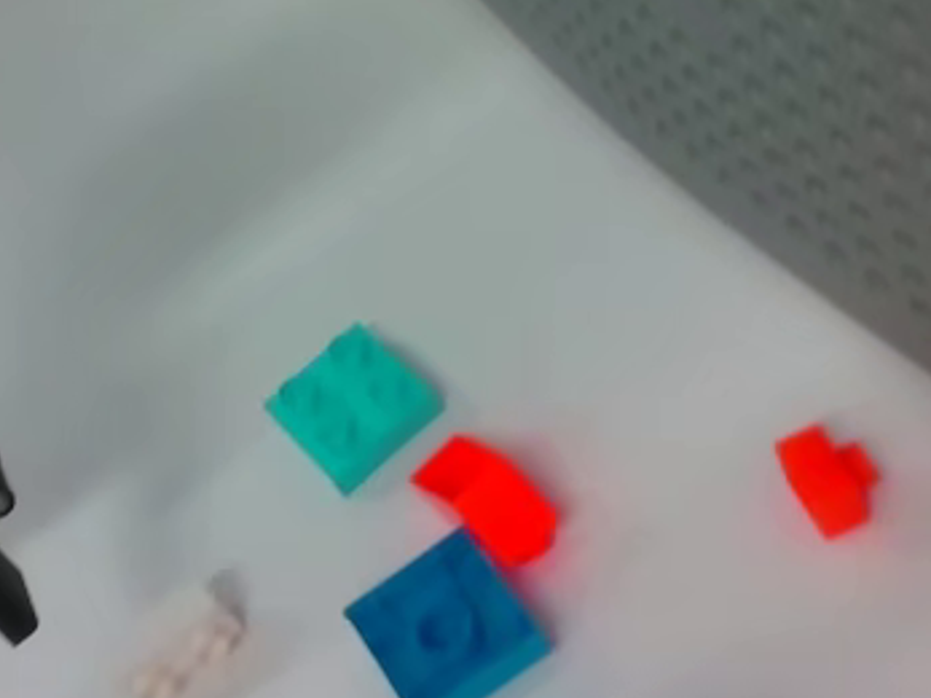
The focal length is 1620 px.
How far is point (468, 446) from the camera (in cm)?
35.6
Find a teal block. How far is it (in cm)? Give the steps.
Pixel: (352, 406)
Edges: (303, 453), (409, 357)
Size in the image = sqrt((409 - 303)^2 + (453 - 357)^2) = 143 px
True size ≈ 3.4 cm
Depth = focal length * true size / size in the image = 1620 * 3.4 / 143 = 38.5 cm
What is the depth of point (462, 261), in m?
0.403
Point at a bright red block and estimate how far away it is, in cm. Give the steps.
Pixel: (486, 497)
Edges: (440, 448), (548, 552)
Size in the image = sqrt((548 - 440)^2 + (552 - 448)^2) = 150 px
True size ≈ 3.4 cm
Depth = focal length * true size / size in the image = 1620 * 3.4 / 150 = 36.7 cm
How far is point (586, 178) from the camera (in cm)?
39.9
